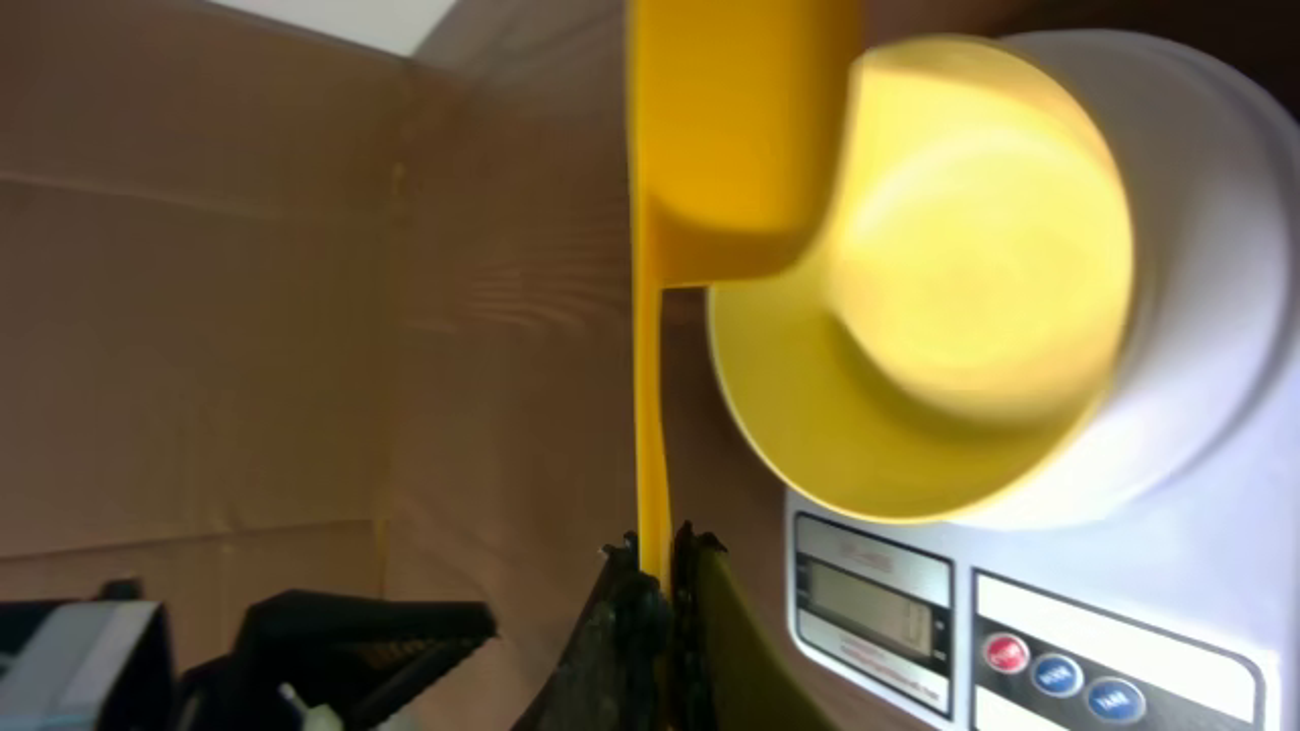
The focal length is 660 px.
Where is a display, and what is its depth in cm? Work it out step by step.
Pixel: (850, 597)
Edge pixels: (811, 579), (931, 634)
Span in the image = √((931 − 811)² + (634 − 579)²) = 132 px
Real span ≈ 4.9 cm
Distance = focal length × real span / span in the image = 660 × 4.9 / 132 = 24.5 cm
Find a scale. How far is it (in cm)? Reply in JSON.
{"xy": [1103, 622], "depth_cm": 17.4}
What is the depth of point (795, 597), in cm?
26.8
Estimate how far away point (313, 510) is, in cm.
82.3
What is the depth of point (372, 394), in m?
0.85
